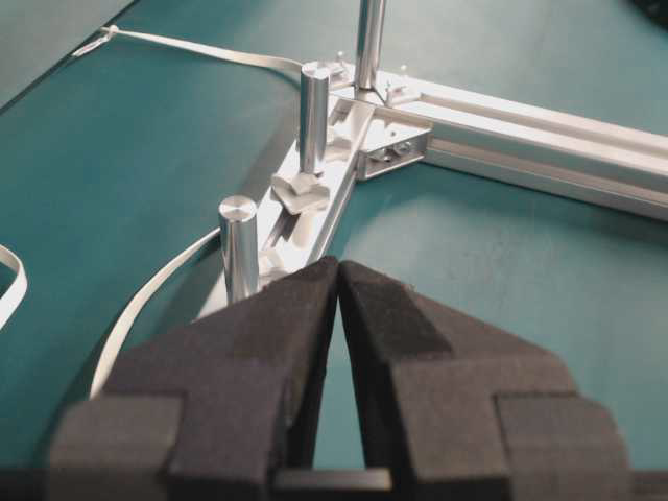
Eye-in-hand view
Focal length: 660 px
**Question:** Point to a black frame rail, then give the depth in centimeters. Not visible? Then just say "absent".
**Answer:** absent

